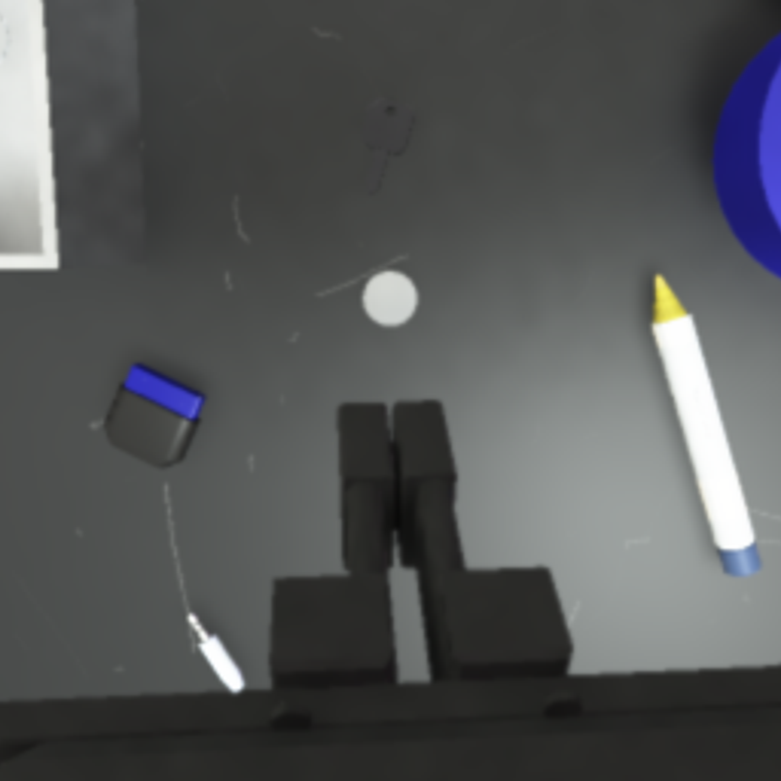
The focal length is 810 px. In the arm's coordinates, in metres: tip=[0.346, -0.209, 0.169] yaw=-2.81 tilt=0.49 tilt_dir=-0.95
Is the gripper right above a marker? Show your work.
Marker: pixel (703, 434)
Spot straight below the gripper: (423, 340)
Error right in the image ~ 0.108 m
Error up in the image ~ -0.037 m
Image right, in the arm's axes = (cos(yaw), sin(yaw)) = (cos(-2.81), sin(-2.81)) = (-0.946, -0.326)
Image up, in the arm's axes = (-sin(yaw), cos(yaw)) = (0.326, -0.946)
Move = error right * image right + error up * image up = 0.108 * (-0.946, -0.326) + (-0.037) * (0.326, -0.946) = (-0.114, 0.000) m
Goal = tip + move = (0.346, -0.209) + (-0.114, 0.000) = (0.232, -0.209) m
Length of the move = sqrt((-0.114)**2 + 0.000**2) = 0.114 m
Lined up (within 0.02 m)? 0.114 >= 0.02, so no
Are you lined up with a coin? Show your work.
Coin: pixel (388, 297)
Spot straight below the gripper: (423, 340)
Error right in the image ~ -0.014 m
Error up in the image ~ 0.018 m
Image right, in the arm's axes = (cos(yaw), sin(yaw)) = (cos(-2.81), sin(-2.81)) = (-0.946, -0.326)
Image up, in the arm's axes = (-sin(yaw), cos(yaw)) = (0.326, -0.946)
Move = error right * image right + error up * image up = -0.014 * (-0.946, -0.326) + 0.018 * (0.326, -0.946) = (0.019, -0.012) m
Goal = tip + move = (0.346, -0.209) + (0.019, -0.012) = (0.365, -0.221) m
Length of the move = sqrt(0.019**2 + (-0.012)**2) = 0.022 m
Lined up (within 0.02 m)? 0.022 >= 0.02, so no
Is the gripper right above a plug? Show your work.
Plug: pixel (154, 416)
Spot straight below the gripper: (423, 340)
Error right in the image ~ -0.114 m
Error up in the image ~ -0.028 m
Image right, in the arm's axes = (cos(yaw), sin(yaw)) = (cos(-2.81), sin(-2.81)) = (-0.946, -0.326)
Image up, in the arm's axes = (-sin(yaw), cos(yaw)) = (0.326, -0.946)
Move = error right * image right + error up * image up = -0.114 * (-0.946, -0.326) + (-0.028) * (0.326, -0.946) = (0.099, 0.064) m
Goal = tip + move = (0.346, -0.209) + (0.099, 0.064) = (0.445, -0.145) m
Length of the move = sqrt(0.099**2 + 0.064**2) = 0.118 m
Lined up (within 0.02 m)? 0.118 >= 0.02, so no
